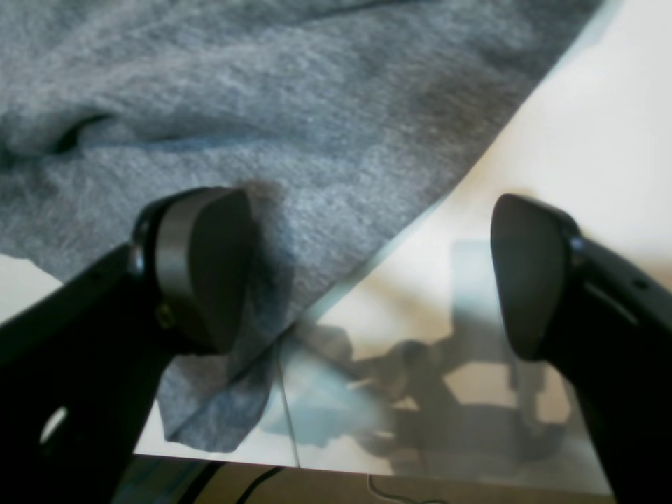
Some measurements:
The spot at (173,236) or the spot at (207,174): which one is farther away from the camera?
spot at (207,174)

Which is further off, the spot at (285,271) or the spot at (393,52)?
spot at (285,271)

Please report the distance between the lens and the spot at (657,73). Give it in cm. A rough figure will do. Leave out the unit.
9

